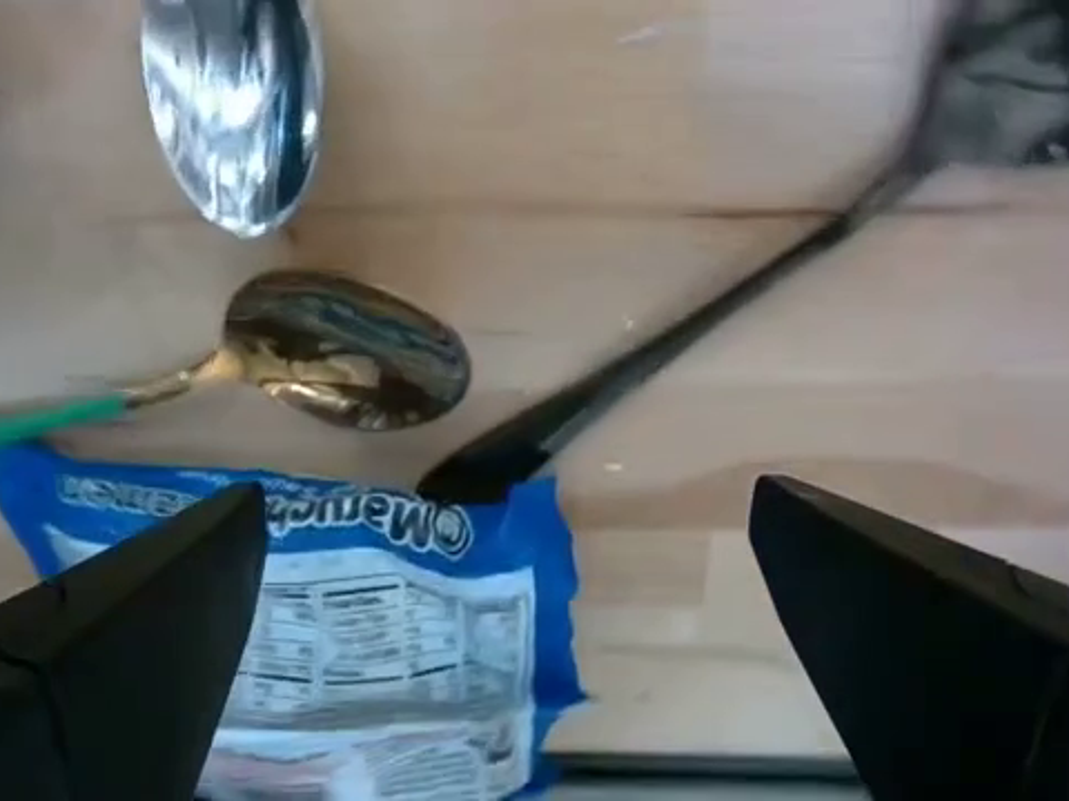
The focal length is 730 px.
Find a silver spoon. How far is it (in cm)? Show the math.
Pixel: (230, 54)
Edge pixels: (152, 119), (319, 119)
Size in pixels = 319 − 152 = 167 px
Physical size ≈ 2.8 cm
Depth = focal length × physical size ÷ size in pixels = 730 × 2.8 ÷ 167 = 12.2 cm
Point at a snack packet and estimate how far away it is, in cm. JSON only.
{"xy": [404, 693], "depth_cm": 17.6}
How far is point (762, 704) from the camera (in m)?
0.225
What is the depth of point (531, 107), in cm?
14.0
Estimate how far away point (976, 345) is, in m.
0.157
